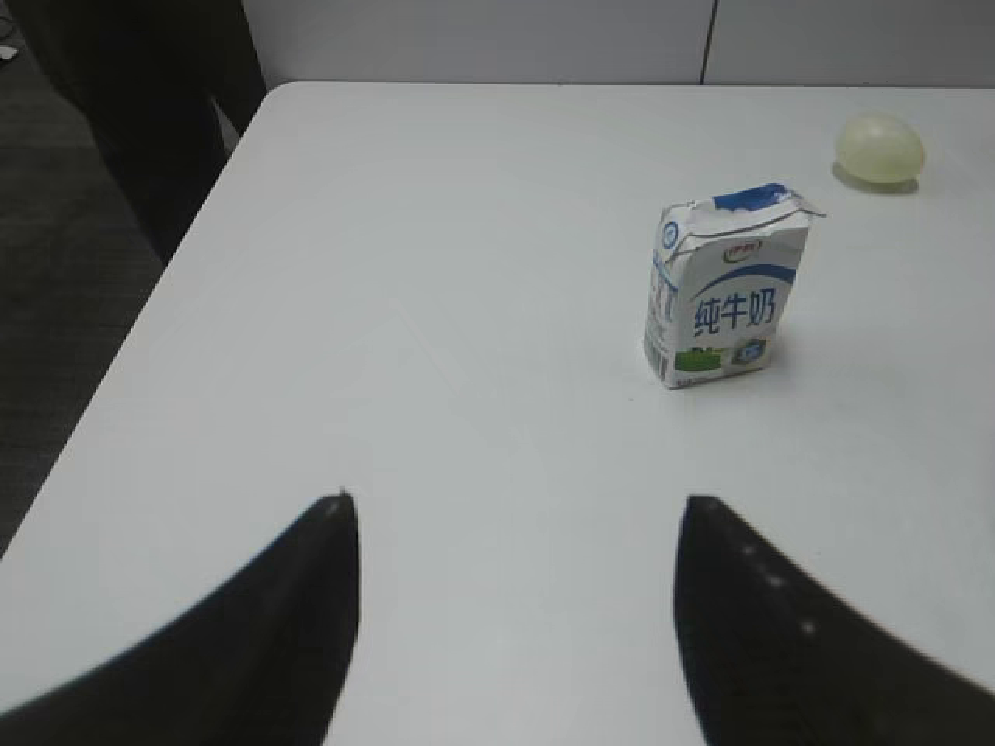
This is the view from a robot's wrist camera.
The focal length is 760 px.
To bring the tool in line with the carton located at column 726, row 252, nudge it right.
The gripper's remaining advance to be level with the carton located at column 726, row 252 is 11 in.
